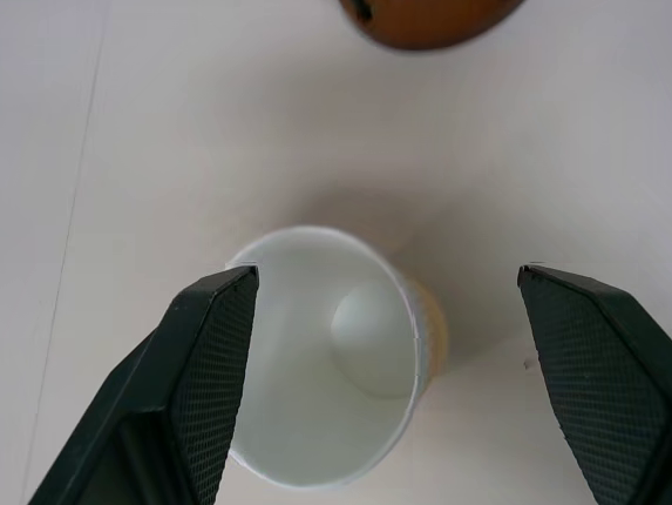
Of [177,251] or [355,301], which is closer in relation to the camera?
[355,301]

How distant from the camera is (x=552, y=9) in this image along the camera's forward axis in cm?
19.4

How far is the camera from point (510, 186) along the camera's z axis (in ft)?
0.641

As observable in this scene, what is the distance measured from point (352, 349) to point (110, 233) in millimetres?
180

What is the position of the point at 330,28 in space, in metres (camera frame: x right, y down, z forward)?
(-0.003, -0.115, 0.235)

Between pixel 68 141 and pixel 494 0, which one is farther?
pixel 68 141

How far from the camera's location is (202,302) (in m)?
0.075

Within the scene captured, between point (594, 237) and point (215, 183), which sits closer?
point (594, 237)

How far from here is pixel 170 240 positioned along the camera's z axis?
26.8 centimetres

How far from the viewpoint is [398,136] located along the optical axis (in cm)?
21.7

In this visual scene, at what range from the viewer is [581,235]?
183 millimetres

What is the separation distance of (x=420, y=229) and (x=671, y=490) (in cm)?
15.4

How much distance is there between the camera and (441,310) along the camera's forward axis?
0.199 meters

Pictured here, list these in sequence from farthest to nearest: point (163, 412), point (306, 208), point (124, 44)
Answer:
point (124, 44), point (306, 208), point (163, 412)

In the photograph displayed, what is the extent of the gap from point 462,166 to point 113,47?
0.819 ft

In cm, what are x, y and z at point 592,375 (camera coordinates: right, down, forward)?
(4.2, 2.0, 7.5)

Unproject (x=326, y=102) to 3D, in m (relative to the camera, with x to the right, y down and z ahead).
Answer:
(-0.005, -0.076, 0.233)

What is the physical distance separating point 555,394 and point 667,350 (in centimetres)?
2.9

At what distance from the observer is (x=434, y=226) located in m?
0.206

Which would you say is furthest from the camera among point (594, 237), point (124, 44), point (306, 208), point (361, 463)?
point (124, 44)

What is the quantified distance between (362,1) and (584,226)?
13.4cm

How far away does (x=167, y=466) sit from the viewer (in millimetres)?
62

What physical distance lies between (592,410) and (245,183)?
20.5 cm
